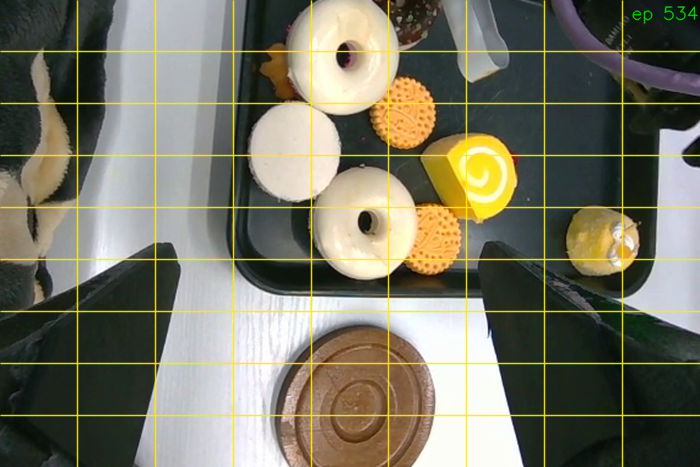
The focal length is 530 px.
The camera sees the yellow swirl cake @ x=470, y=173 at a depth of 34.6 centimetres.
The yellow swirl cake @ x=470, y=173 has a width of 5.7 centimetres.
